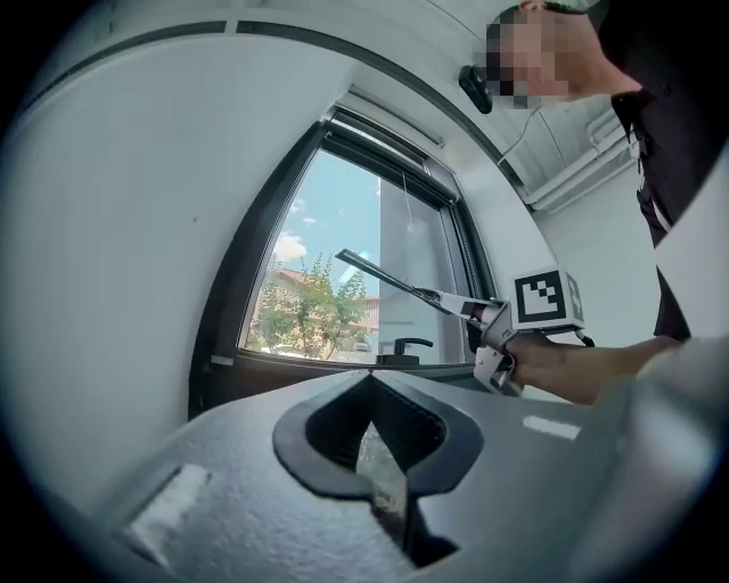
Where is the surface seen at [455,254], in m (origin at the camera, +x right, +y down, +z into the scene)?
(0.377, -0.143, 0.679)

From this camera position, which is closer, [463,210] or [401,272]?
[401,272]

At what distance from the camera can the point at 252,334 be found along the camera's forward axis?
297mm

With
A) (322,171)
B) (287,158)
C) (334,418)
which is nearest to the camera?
(334,418)

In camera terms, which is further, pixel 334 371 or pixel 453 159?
pixel 453 159

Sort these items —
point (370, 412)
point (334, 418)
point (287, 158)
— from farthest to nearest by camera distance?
point (287, 158) → point (370, 412) → point (334, 418)

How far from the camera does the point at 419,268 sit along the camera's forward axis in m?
0.63

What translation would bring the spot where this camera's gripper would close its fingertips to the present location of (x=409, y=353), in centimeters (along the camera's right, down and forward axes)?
(11.6, 13.6, 35.9)

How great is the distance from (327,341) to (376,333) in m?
0.14

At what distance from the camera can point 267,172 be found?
261 millimetres

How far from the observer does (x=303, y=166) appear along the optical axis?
37.5 centimetres

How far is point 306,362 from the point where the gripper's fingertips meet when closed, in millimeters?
190

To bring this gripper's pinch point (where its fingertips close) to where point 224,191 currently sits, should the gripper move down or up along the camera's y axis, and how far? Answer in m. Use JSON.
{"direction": "up", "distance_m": 0.174}

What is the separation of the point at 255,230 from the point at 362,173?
572 mm

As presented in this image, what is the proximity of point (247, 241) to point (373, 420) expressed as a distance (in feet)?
1.00

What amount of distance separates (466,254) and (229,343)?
2.536 feet

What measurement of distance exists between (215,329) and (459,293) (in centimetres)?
71.4

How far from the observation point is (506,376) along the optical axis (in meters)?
0.16

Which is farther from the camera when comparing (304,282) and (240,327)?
(304,282)

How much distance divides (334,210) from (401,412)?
552 millimetres

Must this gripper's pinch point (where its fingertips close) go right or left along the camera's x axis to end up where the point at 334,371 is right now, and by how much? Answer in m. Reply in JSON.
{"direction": "left", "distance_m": 0.059}

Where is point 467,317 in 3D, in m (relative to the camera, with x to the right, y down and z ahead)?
(0.143, 0.041, 0.221)

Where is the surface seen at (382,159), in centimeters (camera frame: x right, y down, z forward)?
(6.2, -50.5, 58.6)

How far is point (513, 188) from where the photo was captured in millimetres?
534

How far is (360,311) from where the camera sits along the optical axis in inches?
17.82

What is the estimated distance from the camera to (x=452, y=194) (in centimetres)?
73.1

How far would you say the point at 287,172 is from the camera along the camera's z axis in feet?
1.12
